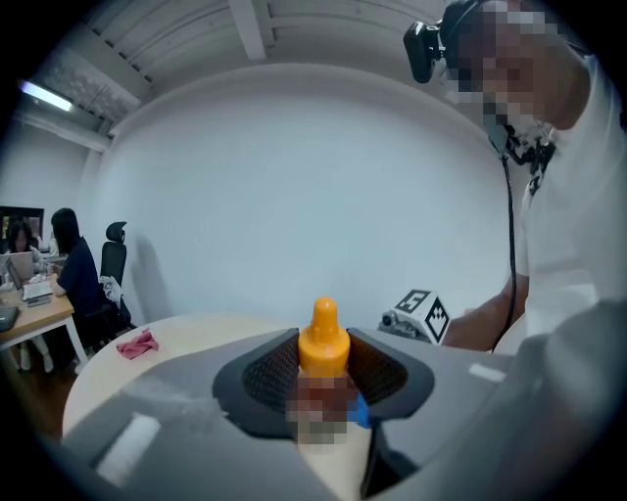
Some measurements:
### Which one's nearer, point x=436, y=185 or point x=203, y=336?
point x=203, y=336

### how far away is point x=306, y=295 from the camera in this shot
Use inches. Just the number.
34.1

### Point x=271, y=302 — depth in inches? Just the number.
34.0

